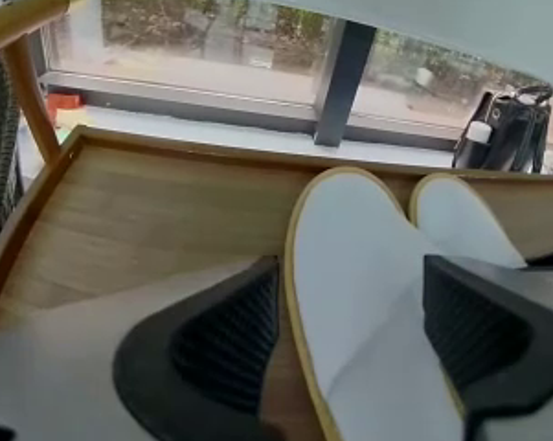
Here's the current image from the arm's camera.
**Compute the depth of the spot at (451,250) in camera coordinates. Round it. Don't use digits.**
sixteen centimetres

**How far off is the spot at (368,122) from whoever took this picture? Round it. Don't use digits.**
seventy-eight centimetres

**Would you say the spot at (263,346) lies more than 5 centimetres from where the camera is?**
yes

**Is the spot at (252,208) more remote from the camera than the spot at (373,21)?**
no

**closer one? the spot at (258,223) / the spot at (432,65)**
the spot at (258,223)

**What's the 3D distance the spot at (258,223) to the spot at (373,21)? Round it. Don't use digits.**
forty-nine centimetres

